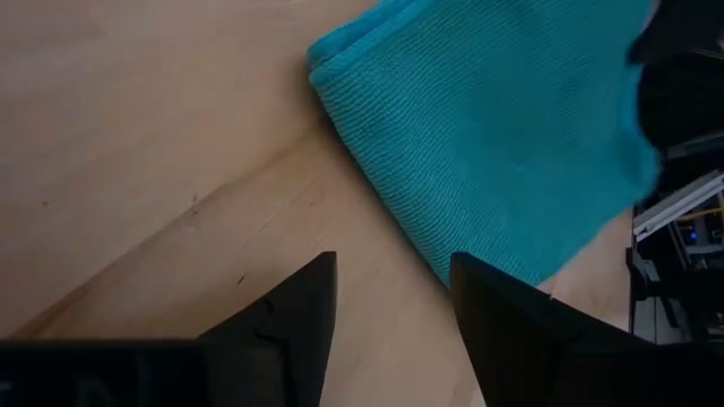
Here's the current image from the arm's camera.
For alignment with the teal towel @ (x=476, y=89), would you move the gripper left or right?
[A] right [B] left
A
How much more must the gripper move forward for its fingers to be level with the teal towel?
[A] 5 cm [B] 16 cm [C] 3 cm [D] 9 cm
A
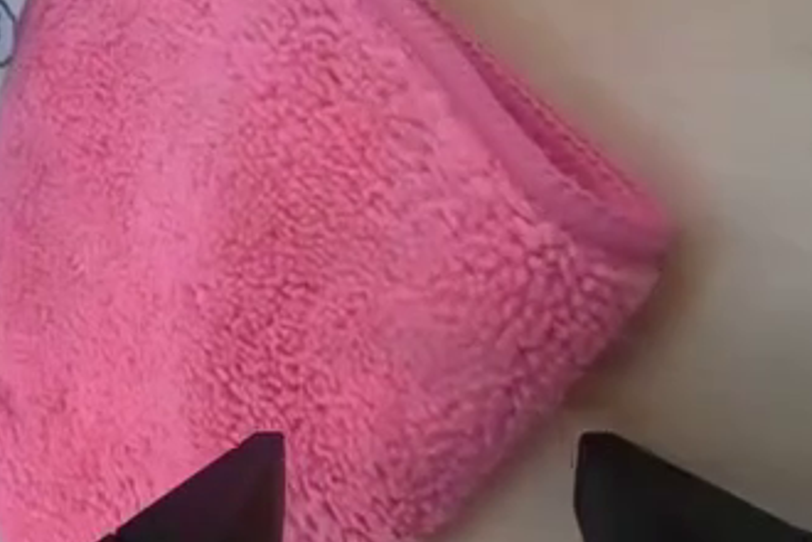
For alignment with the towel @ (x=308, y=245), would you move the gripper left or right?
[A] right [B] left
B
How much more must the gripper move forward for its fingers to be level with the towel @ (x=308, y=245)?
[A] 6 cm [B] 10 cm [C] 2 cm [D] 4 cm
D
